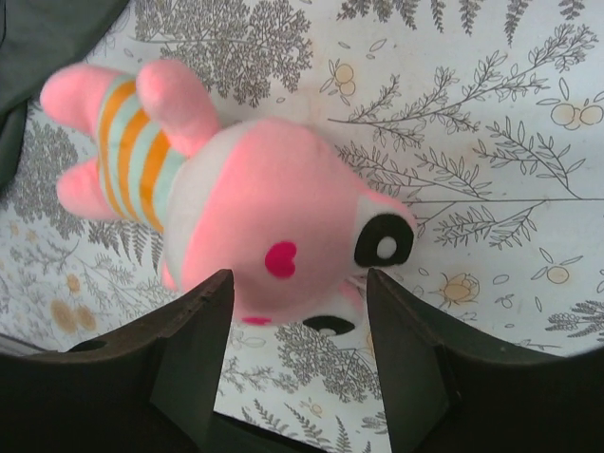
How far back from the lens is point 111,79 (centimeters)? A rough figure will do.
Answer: About 19 centimeters from the camera.
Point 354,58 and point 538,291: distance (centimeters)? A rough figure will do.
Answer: Close to 15 centimeters.
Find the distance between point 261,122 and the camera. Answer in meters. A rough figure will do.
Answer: 0.16 meters from the camera.
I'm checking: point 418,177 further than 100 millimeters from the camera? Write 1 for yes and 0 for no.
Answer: 1
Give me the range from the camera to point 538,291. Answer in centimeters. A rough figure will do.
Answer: Around 19 centimeters.
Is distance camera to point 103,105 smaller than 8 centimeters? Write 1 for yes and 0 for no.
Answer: 0
